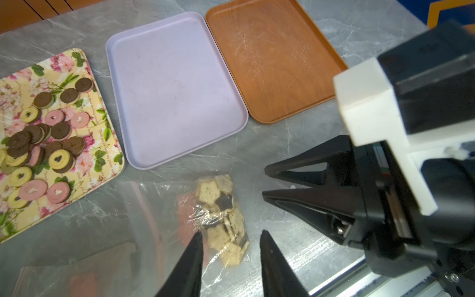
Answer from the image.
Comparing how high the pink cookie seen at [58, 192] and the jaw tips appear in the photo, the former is higher.
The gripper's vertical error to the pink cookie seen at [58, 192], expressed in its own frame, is 9 centimeters down.
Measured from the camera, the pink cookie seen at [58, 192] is 26 centimeters away.
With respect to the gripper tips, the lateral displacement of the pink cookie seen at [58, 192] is 27 centimeters left.
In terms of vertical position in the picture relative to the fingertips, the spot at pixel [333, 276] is further down.
